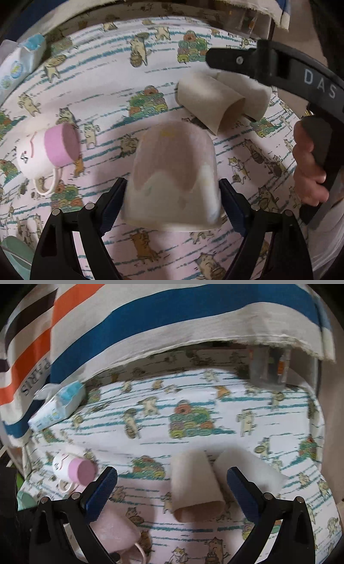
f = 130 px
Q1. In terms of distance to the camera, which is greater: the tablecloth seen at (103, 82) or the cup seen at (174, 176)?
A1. Out of the tablecloth seen at (103, 82) and the cup seen at (174, 176), the one further from the camera is the tablecloth.

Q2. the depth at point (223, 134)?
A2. The z-distance from the camera to point (223, 134) is 216 mm.

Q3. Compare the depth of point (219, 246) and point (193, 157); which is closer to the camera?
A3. Weighing point (219, 246) against point (193, 157) for camera distance, the nearer is point (193, 157).

